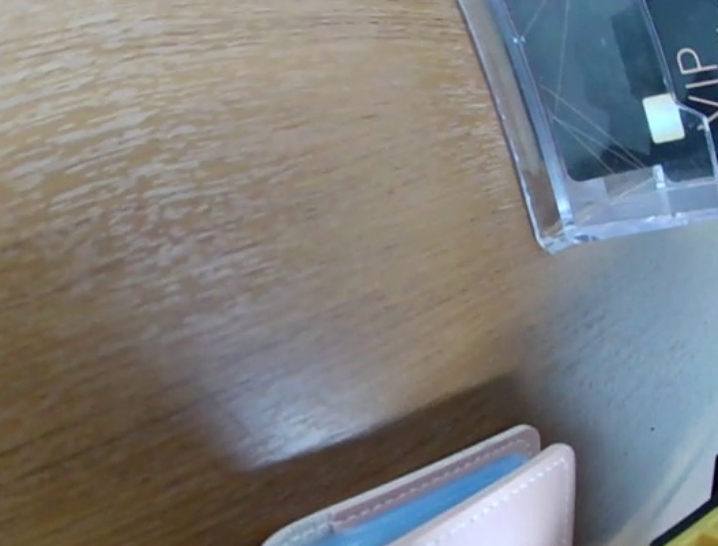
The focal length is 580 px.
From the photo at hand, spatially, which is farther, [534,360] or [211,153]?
[534,360]

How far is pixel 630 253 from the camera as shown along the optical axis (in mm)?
164

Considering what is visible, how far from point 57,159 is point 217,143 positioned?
0.087 ft

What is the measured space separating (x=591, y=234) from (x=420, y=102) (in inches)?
2.07

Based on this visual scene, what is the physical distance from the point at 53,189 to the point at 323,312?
0.051 meters

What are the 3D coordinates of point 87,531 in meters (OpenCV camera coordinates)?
(-0.043, 0.039, 0.075)

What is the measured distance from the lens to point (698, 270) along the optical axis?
19.9 centimetres

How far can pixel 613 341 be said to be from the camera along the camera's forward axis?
0.515 feet

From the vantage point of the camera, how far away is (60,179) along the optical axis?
7.6 centimetres

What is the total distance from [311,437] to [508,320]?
5.6 centimetres

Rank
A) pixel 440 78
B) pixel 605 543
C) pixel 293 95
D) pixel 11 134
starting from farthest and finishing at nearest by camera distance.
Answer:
pixel 605 543 > pixel 440 78 > pixel 293 95 > pixel 11 134

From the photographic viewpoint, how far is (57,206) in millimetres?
76

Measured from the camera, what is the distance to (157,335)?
8.4cm

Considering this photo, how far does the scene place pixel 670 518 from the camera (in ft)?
0.629

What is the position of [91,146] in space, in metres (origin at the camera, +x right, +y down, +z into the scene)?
(-0.040, -0.020, 0.079)

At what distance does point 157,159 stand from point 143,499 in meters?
0.053

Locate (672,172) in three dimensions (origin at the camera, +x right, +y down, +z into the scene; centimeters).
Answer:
(7.1, -2.4, 11.4)

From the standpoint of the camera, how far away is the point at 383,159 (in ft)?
0.359

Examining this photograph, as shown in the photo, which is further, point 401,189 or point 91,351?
point 401,189

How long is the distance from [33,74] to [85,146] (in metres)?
0.015

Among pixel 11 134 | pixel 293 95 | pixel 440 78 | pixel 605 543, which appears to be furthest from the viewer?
pixel 605 543

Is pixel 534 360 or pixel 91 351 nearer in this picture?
pixel 91 351

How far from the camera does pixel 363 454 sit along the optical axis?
106 mm
